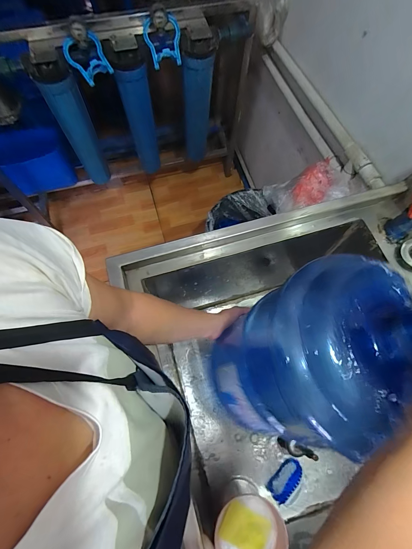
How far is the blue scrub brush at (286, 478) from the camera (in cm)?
71.5
